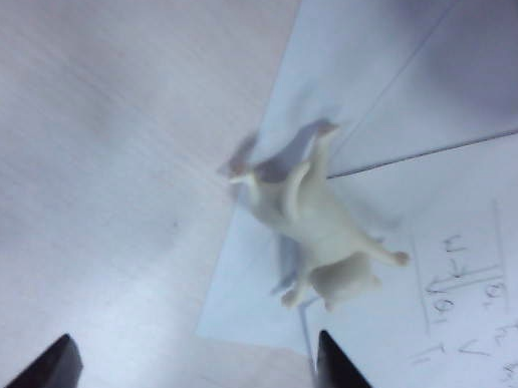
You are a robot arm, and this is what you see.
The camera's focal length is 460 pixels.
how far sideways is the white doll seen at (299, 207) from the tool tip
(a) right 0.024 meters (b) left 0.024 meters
(a) right 0.024 meters
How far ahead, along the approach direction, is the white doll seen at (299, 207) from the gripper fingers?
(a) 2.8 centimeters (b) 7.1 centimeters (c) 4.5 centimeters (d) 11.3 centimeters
(c) 4.5 centimeters
